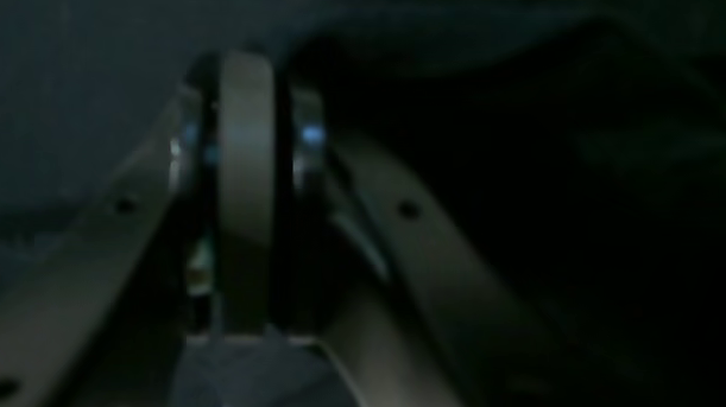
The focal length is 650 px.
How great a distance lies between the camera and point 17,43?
0.34 meters

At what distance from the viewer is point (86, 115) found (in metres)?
0.31

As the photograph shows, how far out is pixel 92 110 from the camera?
0.30 m

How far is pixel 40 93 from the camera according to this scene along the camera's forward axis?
327 mm

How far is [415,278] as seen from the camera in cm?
7.3

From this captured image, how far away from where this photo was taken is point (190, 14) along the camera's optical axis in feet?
0.85

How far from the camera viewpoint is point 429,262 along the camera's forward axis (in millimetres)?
76

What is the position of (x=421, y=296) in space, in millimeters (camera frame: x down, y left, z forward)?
(10, -6, 71)

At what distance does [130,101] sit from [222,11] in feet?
0.23

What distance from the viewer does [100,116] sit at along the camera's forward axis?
30.2 centimetres

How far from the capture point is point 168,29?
26.7 cm

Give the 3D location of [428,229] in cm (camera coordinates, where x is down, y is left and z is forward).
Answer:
(0.3, -0.8, 8.2)

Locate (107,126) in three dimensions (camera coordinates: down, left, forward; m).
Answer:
(-0.037, 0.124, 0.299)
